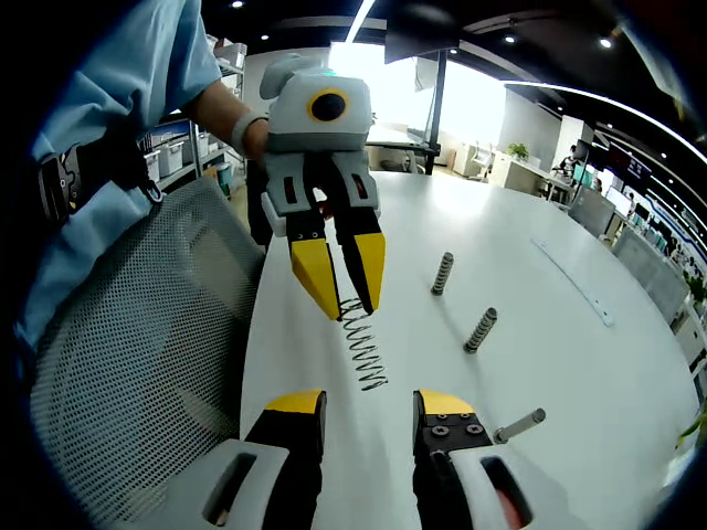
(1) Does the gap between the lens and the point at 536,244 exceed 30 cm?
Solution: yep
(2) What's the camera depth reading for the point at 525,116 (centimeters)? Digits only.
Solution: 303.8
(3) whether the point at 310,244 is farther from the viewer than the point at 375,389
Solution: nope
